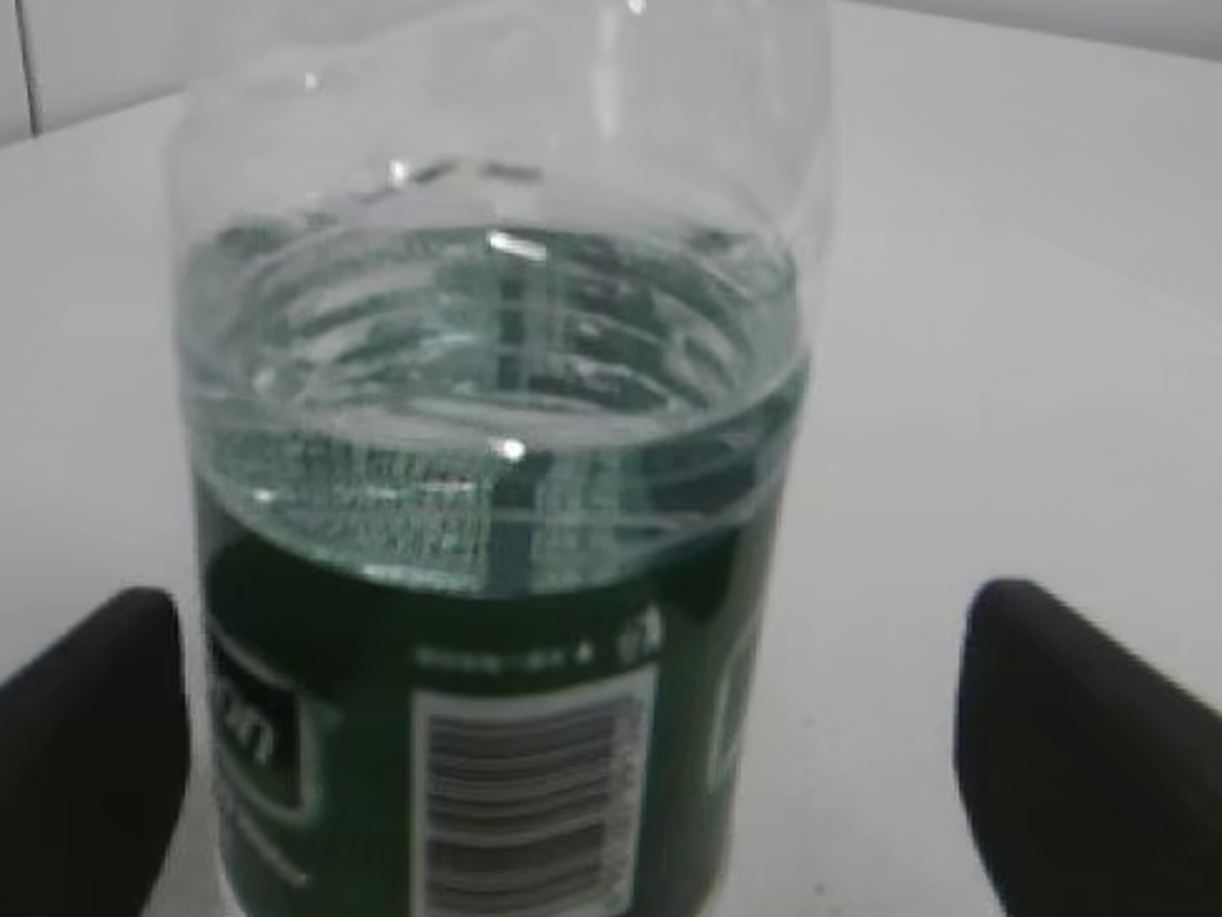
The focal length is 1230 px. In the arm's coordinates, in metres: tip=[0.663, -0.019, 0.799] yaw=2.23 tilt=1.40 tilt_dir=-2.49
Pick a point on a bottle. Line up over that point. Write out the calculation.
Bottle: pixel (504, 151)
Going straight down, the gripper lands: below the picture
Offset right in the picture ≈ -0.014 m
Offset up in the picture ≈ 0.284 m
Picture right, in the arm's axes = (cos(yaw), sin(yaw)) = (cos(2.23), sin(2.23)) = (-0.612, 0.790)
Picture up, in the arm's axes = (-sin(yaw), cos(yaw)) = (-0.790, -0.612)
Move = offset right × picture right + offset up × picture up = -0.014 × (-0.612, 0.790) + 0.284 × (-0.790, -0.612) = (-0.216, -0.185) m
Target = tip + move = (0.663, -0.019) + (-0.216, -0.185) = (0.447, -0.204) m
Distance to move = √((-0.216)² + (-0.185)²) = 0.284 m
Lined up to begin with (within 0.02 m)? 0.284 ≥ 0.02, so no
